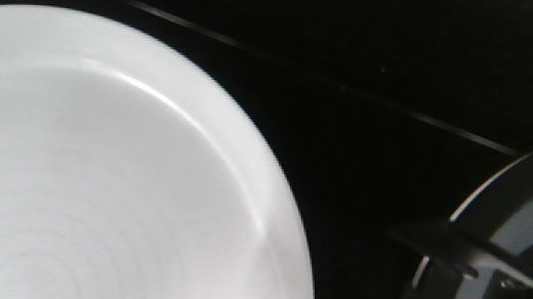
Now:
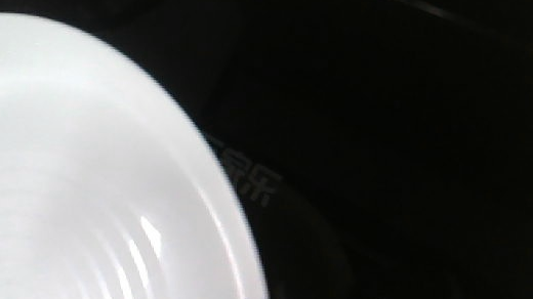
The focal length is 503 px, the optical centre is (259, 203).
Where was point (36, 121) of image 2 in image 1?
out of view
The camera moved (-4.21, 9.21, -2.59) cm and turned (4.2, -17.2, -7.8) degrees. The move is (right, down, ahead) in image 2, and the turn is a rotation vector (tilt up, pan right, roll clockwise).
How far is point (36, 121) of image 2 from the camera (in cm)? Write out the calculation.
Same point in image 1: out of view, so can't triangulate
Depth ≈ 13.1 cm
